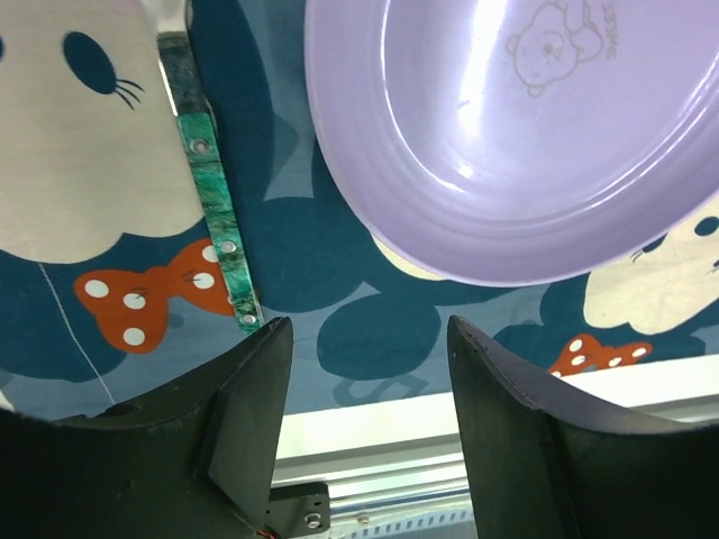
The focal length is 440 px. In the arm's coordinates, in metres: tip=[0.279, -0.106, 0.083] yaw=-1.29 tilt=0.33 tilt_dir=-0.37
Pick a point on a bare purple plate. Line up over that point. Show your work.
Bare purple plate: pixel (506, 135)
Going straight down, the gripper lands at: (340, 232)
Gap right in the picture ≈ 0.072 m
Gap up in the picture ≈ 0.041 m
Picture right, in the arm's axes = (cos(yaw), sin(yaw)) = (cos(-1.29), sin(-1.29)) = (0.277, -0.961)
Picture up, in the arm's axes = (-sin(yaw), cos(yaw)) = (0.961, 0.277)
Move = gap right * picture right + gap up * picture up = 0.072 * (0.277, -0.961) + 0.041 * (0.961, 0.277) = (0.059, -0.058) m
New position = tip + move = (0.279, -0.106) + (0.059, -0.058) = (0.338, -0.164) m
Length of the move = sqrt(0.059^2 + (-0.058)^2) = 0.083 m
Already lined up (within 0.02 m)? 0.083 >= 0.02, so no
